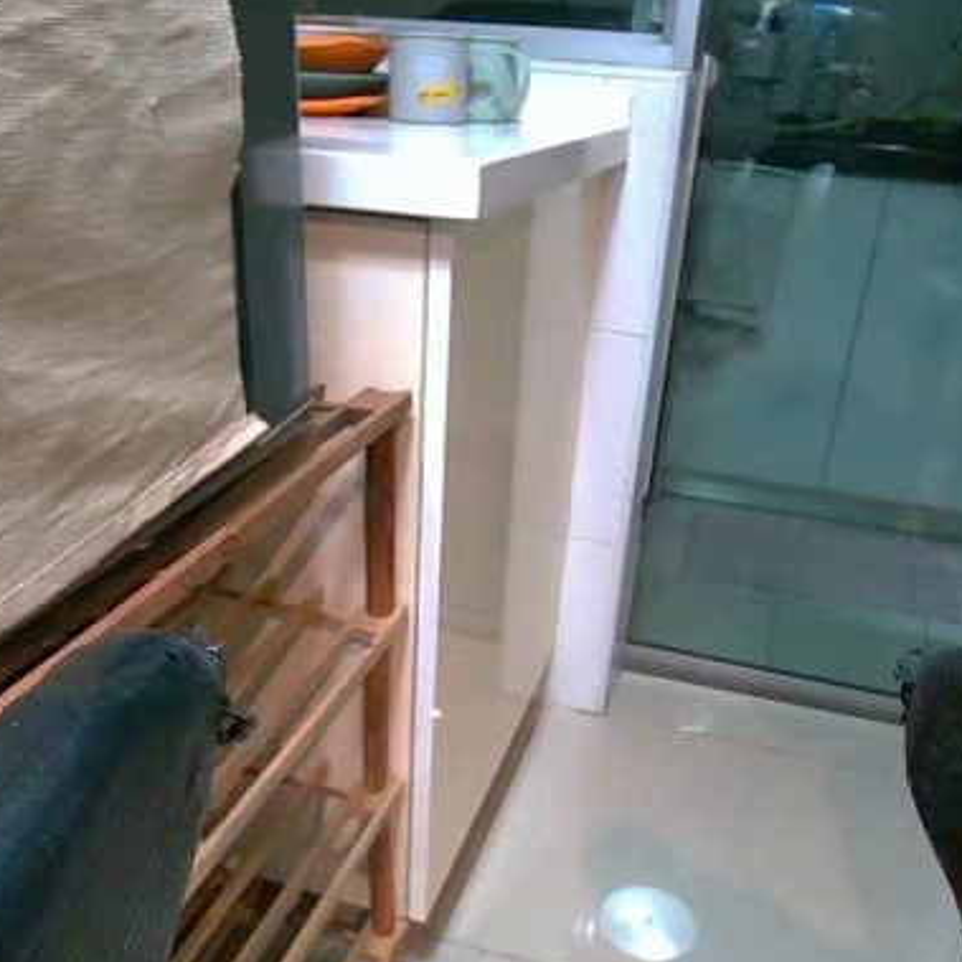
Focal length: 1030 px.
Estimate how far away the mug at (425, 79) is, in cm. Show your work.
Real span: about 7.3 cm
Opposite edges: (392, 79), (468, 79)
Apparent span = 468 - 392 = 76 px
Distance from the camera = focal length * real span / apparent span = 1030 * 7.3 / 76 = 98.9 cm
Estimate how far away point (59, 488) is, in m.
0.414
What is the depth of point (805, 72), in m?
1.092
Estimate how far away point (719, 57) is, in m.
1.100
